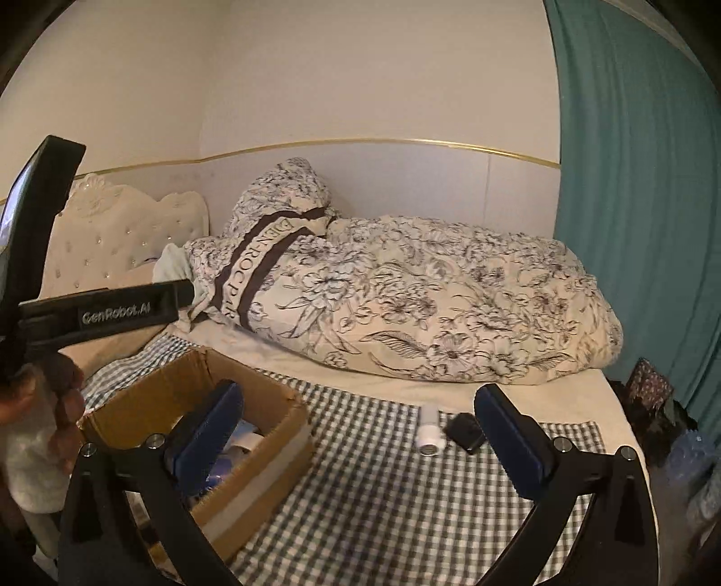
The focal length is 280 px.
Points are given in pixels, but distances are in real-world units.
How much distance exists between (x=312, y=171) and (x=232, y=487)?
1111 mm

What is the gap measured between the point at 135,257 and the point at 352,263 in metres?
1.27

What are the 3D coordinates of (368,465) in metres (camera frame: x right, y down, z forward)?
(0.014, 0.252, 0.379)

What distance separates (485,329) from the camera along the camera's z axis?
21.32 inches

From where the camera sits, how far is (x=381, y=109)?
1045 mm

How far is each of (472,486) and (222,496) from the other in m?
0.34

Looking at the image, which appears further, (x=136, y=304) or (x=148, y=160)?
(x=148, y=160)

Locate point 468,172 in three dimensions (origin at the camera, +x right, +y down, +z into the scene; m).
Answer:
(0.462, -0.556, 1.032)

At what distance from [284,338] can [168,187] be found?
147.5 cm

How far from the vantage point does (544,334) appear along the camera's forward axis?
523 millimetres

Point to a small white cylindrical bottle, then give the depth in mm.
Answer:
[428, 430], 404 mm

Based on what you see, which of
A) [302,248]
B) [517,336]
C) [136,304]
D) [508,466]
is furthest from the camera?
[302,248]

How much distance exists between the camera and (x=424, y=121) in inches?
39.56

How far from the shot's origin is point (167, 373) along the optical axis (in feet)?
1.14

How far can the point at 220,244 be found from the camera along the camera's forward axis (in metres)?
0.75

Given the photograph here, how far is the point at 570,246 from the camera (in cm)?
100.0

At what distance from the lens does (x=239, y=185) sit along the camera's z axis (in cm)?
143.8

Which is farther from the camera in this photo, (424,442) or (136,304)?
(424,442)
